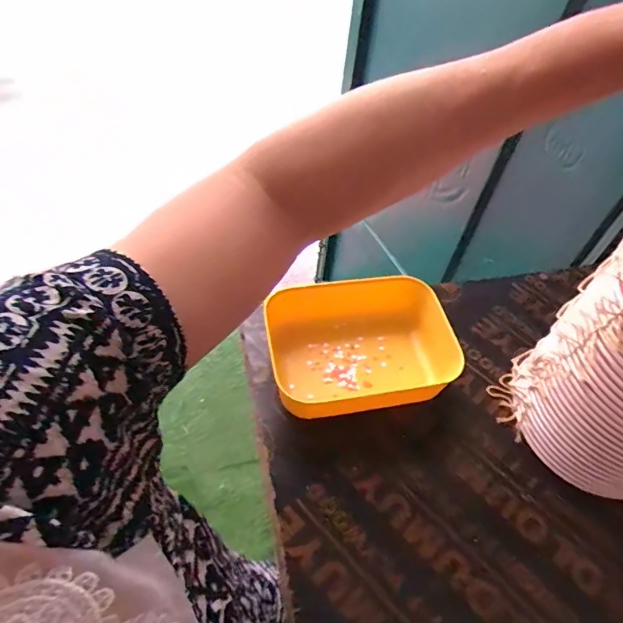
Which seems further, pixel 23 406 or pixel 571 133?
pixel 571 133

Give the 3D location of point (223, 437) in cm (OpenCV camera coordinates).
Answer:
(-24.4, 34.9, 126.3)

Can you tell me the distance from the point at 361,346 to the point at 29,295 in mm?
369

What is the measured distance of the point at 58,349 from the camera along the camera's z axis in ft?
0.652

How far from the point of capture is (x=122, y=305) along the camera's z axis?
22.4cm

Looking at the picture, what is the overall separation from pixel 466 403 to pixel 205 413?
0.950 metres

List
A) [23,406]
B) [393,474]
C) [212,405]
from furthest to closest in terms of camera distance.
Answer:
[212,405] → [393,474] → [23,406]

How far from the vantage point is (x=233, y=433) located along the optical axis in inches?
50.15

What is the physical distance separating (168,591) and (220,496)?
1.022 meters

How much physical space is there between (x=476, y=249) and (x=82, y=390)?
789mm

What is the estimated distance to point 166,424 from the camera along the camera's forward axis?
1.224m

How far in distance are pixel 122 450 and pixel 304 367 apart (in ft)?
0.944

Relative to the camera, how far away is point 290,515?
410 millimetres

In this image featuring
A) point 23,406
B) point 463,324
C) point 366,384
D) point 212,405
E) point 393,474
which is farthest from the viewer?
point 212,405

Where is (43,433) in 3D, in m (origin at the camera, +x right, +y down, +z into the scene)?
(-0.110, 0.050, 0.187)

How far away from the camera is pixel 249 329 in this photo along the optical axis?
53.6 cm

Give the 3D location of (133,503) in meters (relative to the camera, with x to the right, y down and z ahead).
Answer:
(-0.089, 0.096, 0.227)

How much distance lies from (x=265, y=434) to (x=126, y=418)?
0.809ft

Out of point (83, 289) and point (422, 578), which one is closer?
point (83, 289)

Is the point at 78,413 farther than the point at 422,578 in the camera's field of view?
No

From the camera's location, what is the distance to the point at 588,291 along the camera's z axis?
0.397 m

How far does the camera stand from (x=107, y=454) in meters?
0.213

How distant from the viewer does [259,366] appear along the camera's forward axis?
49.9cm
